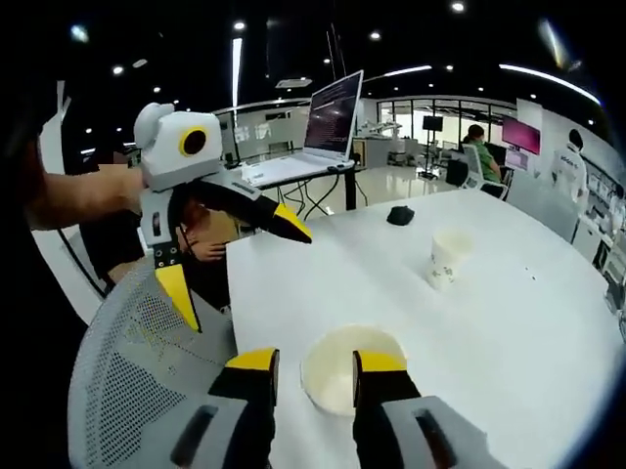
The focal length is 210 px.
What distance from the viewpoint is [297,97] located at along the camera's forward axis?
458.0 centimetres

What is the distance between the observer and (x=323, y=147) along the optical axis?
1.810 feet

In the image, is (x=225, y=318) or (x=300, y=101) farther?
(x=300, y=101)

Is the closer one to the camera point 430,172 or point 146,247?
point 146,247

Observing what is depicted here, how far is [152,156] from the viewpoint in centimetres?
11.9

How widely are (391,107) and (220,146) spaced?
5.838 m

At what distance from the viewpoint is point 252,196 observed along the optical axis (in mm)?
197

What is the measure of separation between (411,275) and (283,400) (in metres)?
0.292

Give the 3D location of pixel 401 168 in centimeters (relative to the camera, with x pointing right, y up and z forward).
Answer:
(206.7, 191.8, 426.2)

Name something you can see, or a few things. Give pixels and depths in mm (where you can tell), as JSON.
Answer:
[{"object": "mesh chair", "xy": [148, 362]}, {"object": "black mouse", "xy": [399, 215], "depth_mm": 513}, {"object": "single paper cup", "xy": [444, 256], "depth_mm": 267}, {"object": "table", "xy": [237, 262], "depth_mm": 429}, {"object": "open laptop", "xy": [313, 136], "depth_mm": 618}]

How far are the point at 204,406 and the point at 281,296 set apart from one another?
28.4 cm

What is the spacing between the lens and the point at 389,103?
4.138 metres

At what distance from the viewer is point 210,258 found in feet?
2.600

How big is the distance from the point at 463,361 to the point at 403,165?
16.581 feet

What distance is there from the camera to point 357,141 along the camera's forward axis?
410.2 cm

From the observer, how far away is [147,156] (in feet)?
0.392

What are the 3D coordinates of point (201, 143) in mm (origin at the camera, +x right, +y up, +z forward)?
(-97, 92, 141)

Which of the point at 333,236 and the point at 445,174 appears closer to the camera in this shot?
the point at 333,236
